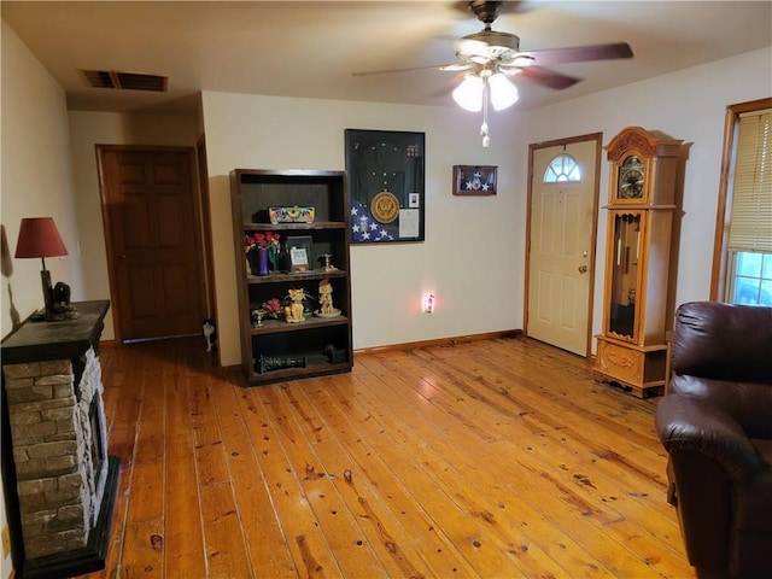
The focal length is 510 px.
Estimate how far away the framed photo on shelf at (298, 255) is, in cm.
428.9
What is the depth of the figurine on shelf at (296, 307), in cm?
428.9
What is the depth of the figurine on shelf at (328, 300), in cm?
444.9
